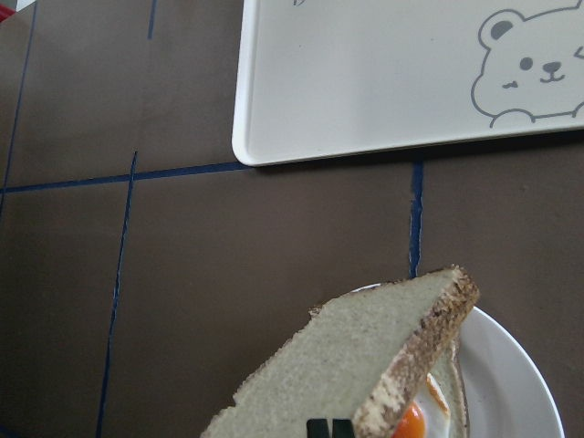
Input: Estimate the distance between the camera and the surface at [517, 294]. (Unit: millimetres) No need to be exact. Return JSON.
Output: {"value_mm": 305}
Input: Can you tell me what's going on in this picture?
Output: A slice of bread rests over an egg and another slice on a white plate, with a white tray decorated with a bear drawing nearby on a brown surface marked with blue lines.
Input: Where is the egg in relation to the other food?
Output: The egg is between two slices of bread.
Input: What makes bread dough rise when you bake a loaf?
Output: Gas produced by yeast
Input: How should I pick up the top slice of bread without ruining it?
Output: Grip it gently by the crust so the soft middle doesn't get squashed or torn.
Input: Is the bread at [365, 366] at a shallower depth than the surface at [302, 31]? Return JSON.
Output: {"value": true}
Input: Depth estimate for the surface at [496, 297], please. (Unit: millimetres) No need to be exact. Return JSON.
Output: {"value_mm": 312}
